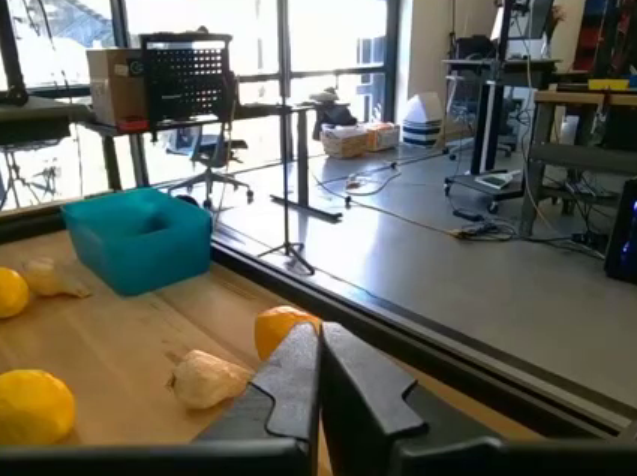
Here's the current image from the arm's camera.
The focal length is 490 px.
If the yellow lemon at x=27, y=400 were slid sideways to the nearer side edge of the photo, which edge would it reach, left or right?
Left.
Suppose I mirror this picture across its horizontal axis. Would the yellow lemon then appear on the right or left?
Left.
